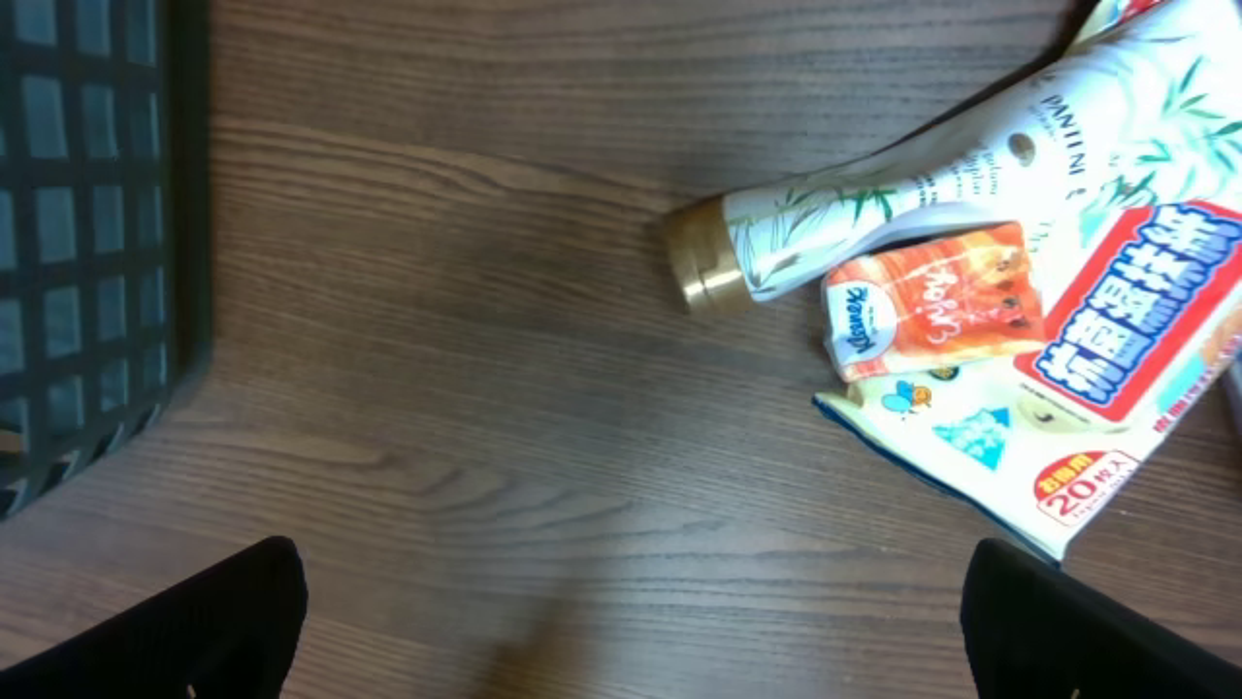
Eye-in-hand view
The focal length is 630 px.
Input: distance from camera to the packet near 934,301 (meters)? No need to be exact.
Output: 0.25 m
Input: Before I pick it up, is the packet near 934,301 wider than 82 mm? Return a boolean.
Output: false
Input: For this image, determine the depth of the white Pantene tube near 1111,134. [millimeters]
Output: 212 mm
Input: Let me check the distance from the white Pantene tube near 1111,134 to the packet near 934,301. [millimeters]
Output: 78 mm
